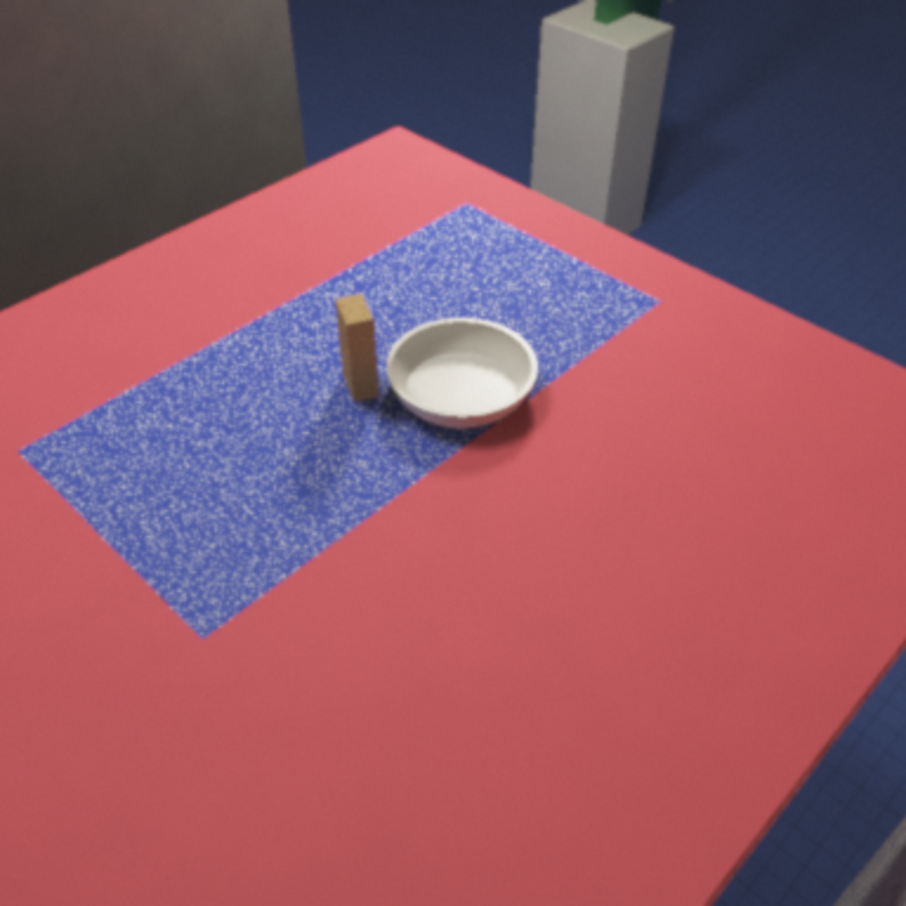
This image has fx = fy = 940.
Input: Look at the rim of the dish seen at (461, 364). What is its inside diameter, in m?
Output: 0.112 metres
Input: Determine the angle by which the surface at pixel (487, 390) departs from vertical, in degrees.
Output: 90 degrees
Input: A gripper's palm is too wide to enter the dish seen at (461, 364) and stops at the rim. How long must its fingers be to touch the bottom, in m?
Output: 0.024 metres
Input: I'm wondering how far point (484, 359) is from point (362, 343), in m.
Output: 0.122 metres
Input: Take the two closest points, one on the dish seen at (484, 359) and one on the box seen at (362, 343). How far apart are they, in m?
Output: 0.007 metres
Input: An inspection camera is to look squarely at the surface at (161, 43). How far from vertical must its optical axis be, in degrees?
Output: 90 degrees
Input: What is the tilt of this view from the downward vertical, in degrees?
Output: 44 degrees
